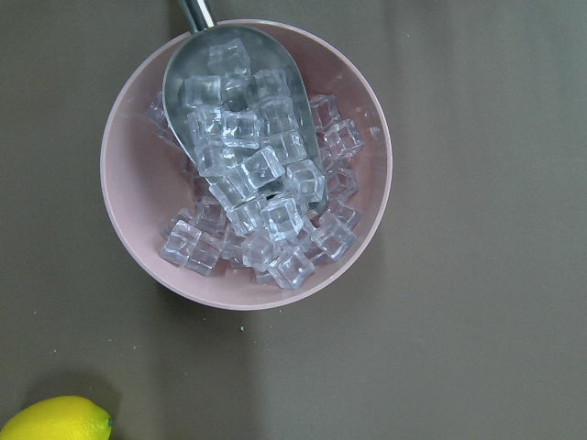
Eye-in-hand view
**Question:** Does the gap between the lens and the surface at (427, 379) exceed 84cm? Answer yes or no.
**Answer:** No.

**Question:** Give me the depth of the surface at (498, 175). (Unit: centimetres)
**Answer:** 38.0cm.

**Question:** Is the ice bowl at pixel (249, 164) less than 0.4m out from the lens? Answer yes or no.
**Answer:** Yes.

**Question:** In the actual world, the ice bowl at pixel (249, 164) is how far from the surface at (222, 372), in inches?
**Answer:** 7.8in.

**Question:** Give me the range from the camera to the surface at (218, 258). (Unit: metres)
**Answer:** 0.326m.

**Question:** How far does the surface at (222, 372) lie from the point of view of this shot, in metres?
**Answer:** 0.380m.

